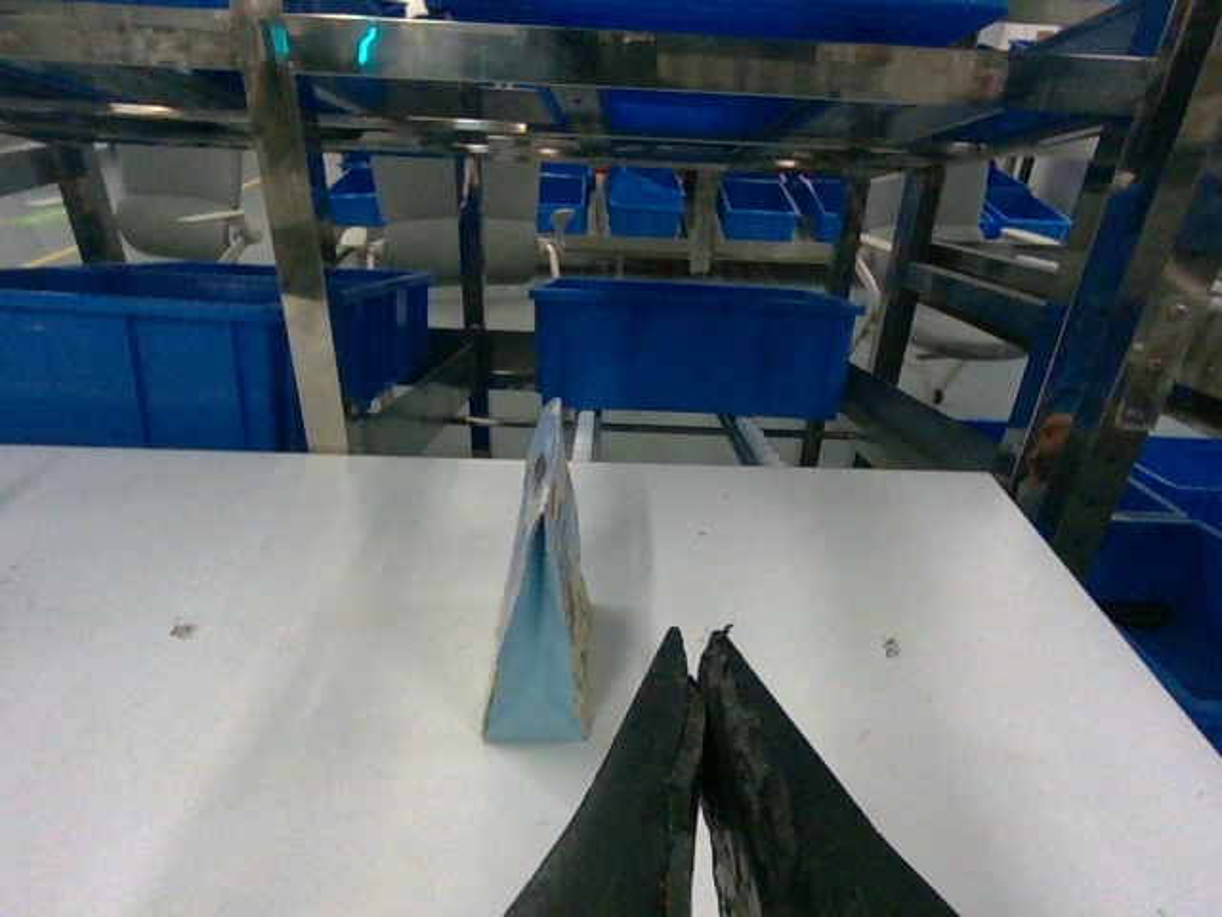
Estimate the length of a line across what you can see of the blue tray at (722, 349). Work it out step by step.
True span ≈ 42.4 cm
Edge pixels: (537, 340), (846, 355)
Span in the image = sqrt((846 - 537)^2 + (355 - 340)^2) = 309 px
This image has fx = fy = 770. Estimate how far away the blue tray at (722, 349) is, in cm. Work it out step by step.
Depth = focal length * true span / span in the image = 770 * 42.4 / 309 = 105.7 cm
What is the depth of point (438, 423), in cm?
109.0
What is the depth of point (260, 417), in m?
0.742
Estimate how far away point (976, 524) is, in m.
0.637
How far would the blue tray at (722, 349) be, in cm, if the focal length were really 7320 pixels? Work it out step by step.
Depth = focal length * true span / span in the image = 7320 * 42.4 / 309 = 1004.4 cm
